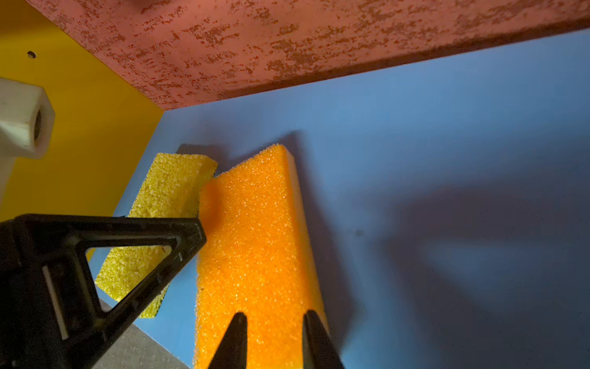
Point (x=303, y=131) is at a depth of 195 millimetres.
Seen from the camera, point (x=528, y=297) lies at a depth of 108 millimetres.
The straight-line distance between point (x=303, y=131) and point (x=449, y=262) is 116 millimetres.
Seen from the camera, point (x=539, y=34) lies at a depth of 201 millimetres.
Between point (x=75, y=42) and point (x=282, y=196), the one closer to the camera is point (x=282, y=196).
